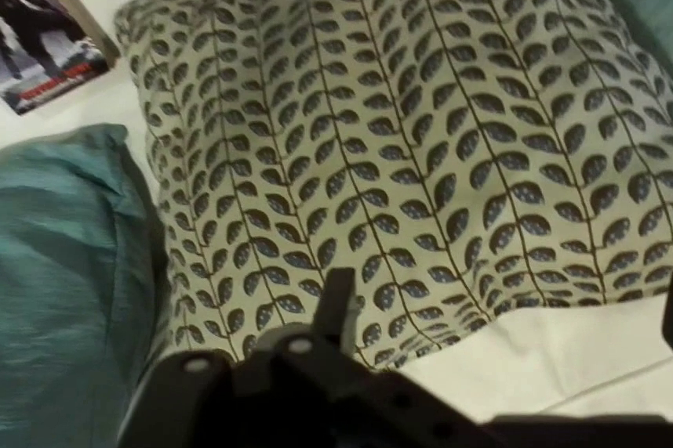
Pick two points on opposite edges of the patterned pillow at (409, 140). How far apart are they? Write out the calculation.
True size: about 38.0 cm
Endpoints: (160, 204), (667, 75)
Size in the image = sqrt((667 - 160)^2 + (204 - 75)^2) = 523 px
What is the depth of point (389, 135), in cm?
36.9
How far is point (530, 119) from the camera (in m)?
0.346
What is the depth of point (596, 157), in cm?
34.0
